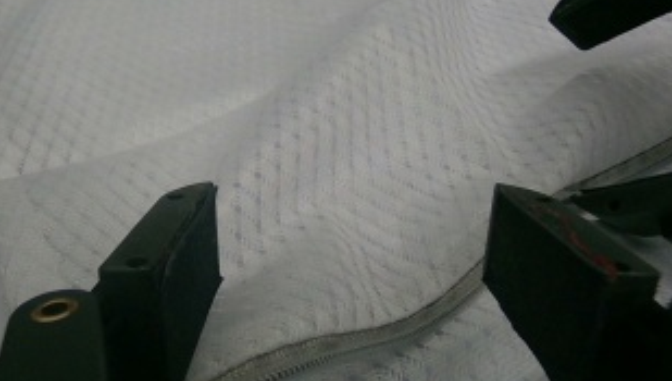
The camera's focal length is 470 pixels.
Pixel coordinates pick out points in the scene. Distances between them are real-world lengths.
Going straight from pixel column 109, row 140 to pixel column 551, row 349 covers 14.4cm.
The depth of pixel column 170, row 349 is 6.9cm.
From the lens, pixel column 551, row 349 is about 7.5cm away.
The depth of pixel column 72, row 149 is 15.3cm.
From where the picture was taken, pixel column 490, row 236 is about 9.2cm away.
Measured from the camera, the closer of pixel column 407, row 244 and pixel column 109, row 140 is pixel column 407, row 244.
From the viewpoint of this photo, pixel column 270, row 247 is 12.7cm away.
